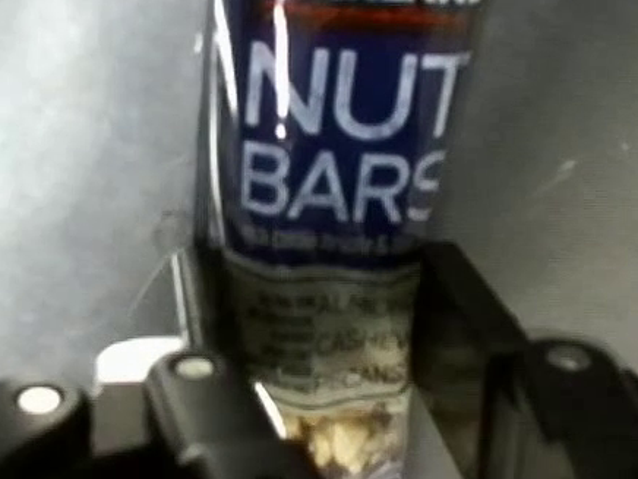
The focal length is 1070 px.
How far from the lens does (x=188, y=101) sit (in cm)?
16.2

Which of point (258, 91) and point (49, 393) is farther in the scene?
point (258, 91)

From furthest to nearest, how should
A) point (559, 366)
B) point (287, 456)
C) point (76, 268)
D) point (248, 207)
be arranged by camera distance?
point (76, 268) → point (248, 207) → point (559, 366) → point (287, 456)

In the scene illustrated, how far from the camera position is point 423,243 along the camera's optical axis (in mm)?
163

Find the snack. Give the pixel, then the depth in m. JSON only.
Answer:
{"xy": [350, 79], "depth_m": 0.142}

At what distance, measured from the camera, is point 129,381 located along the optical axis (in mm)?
132

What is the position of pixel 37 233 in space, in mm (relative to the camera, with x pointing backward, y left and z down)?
(-168, 45, -1)

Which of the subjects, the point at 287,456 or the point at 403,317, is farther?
the point at 403,317

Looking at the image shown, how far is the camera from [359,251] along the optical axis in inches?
6.02

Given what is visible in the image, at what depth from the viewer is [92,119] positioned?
0.529ft

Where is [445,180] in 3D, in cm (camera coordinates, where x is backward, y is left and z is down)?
(-17.3, -1.9, -0.9)

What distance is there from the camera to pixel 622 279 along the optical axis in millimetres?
186

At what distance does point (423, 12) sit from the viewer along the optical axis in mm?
139

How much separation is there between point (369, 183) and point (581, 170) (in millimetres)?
44

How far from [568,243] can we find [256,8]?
0.232 ft

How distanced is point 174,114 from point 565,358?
68mm

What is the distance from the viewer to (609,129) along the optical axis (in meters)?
0.174

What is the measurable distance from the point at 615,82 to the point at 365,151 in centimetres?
4.7
